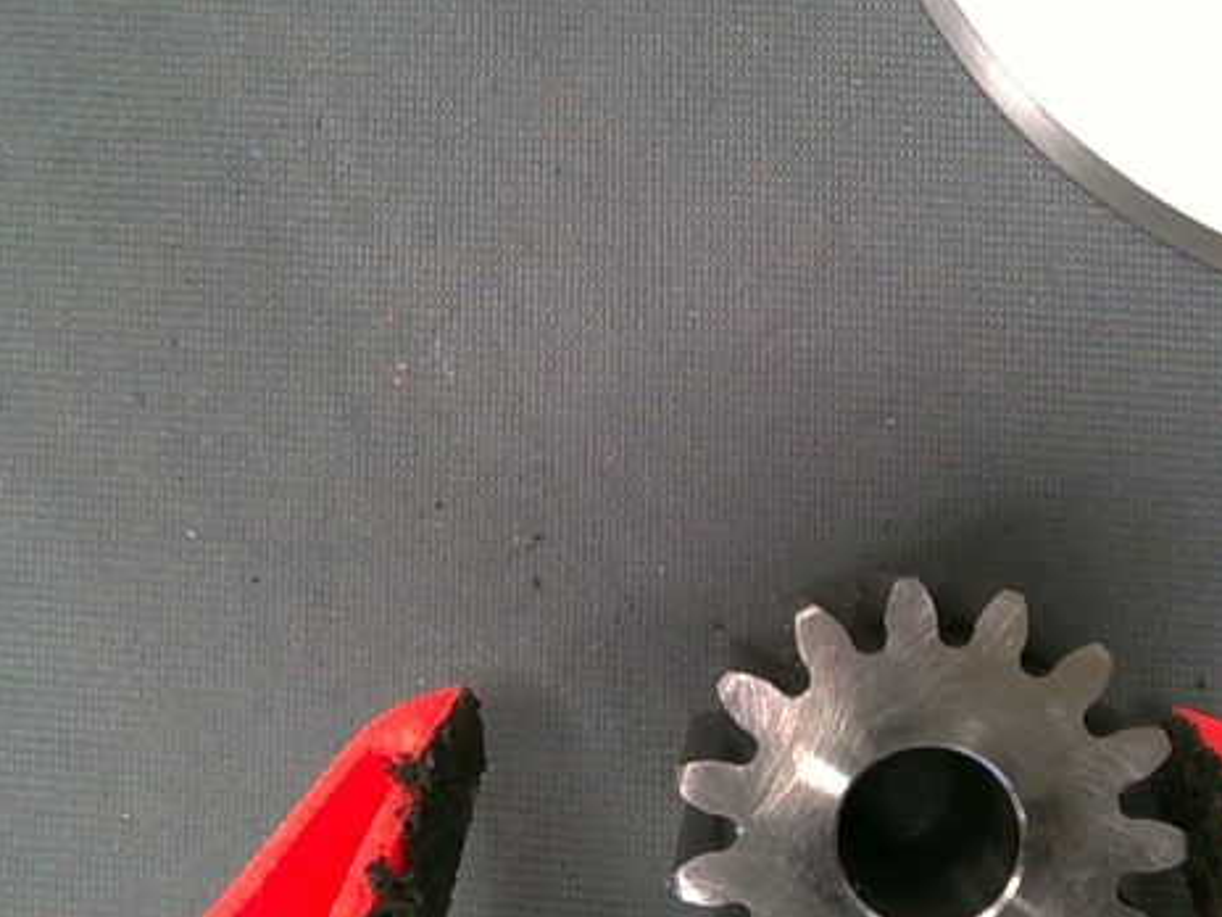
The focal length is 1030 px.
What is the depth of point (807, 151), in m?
0.11
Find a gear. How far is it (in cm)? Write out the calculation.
Pixel: (915, 913)
Opposite edges: (738, 830), (1182, 853)
Apparent size = √((1182 − 738)² + (853 − 830)²) = 445 px
Physical size ≈ 3.5 cm
Depth = focal length × physical size ÷ apparent size = 1030 × 3.5 ÷ 445 = 8.1 cm
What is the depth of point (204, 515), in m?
0.11
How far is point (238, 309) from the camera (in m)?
0.11
